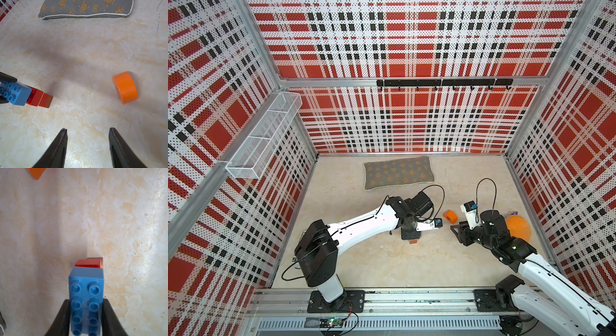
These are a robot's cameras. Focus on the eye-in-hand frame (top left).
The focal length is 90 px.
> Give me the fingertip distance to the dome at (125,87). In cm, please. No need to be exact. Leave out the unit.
13
